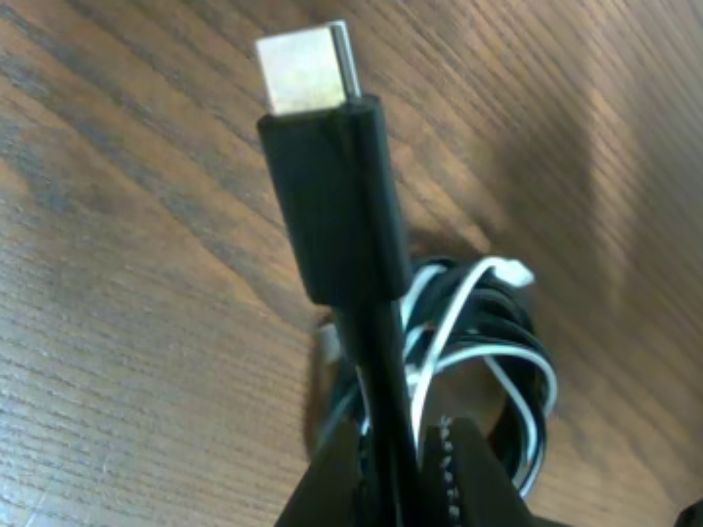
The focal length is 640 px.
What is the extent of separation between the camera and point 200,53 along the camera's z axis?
17.4 cm

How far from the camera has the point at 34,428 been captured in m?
0.178

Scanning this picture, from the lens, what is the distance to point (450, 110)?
0.707 feet

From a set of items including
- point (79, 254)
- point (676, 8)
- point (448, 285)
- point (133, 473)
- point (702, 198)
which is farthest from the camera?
point (702, 198)

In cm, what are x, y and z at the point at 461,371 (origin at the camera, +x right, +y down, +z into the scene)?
(4.3, 4.2, 24.4)

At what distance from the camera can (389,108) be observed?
204 millimetres

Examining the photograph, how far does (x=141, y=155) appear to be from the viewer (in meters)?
0.174

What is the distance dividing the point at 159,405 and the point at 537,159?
159mm

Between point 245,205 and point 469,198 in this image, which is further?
point 469,198

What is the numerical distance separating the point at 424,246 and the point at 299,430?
0.075 meters

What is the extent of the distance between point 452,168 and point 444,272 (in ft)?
0.120

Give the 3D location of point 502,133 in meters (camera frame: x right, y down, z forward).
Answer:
(0.056, -0.048, 0.228)

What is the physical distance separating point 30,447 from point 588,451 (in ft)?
0.764

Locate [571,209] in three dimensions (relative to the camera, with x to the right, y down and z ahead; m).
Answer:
(0.091, -0.022, 0.254)

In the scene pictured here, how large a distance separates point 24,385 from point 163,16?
0.103 metres

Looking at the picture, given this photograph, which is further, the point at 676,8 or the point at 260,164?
the point at 676,8

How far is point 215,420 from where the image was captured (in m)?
0.203

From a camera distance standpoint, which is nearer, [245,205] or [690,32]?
[245,205]

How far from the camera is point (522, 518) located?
0.216ft

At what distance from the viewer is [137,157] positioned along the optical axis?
0.173 metres

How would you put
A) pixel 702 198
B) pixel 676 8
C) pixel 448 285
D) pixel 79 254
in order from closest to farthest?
1. pixel 79 254
2. pixel 448 285
3. pixel 676 8
4. pixel 702 198

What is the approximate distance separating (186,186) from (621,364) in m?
0.218

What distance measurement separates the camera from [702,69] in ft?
0.898
